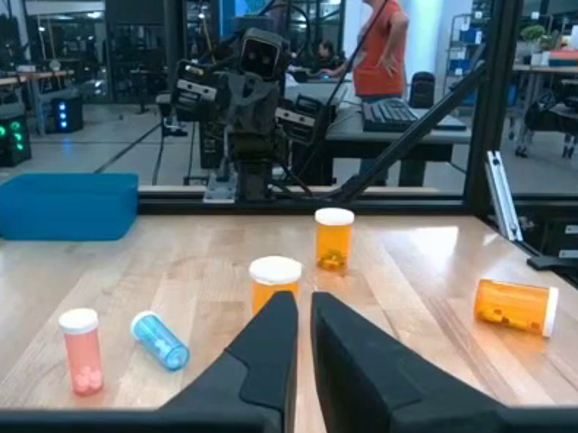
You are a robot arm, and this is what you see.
1. How far from the surface at (41, 161) is the surface at (110, 40)? Give it in cm.
135.1 cm or so.
2. What's the front-to-back distance from the surface at (523, 353) to the surface at (117, 95), relative to the camera? Give it in cm.
The surface at (117, 95) sits 395.1 cm further back.
3. How far is the surface at (272, 367) from where the picture was taken? Give it in cm.
The depth is 6.9 cm.
4. What's the z-distance of the surface at (41, 161) from the camera? Give it in cm.
I'd estimate 366.3 cm.
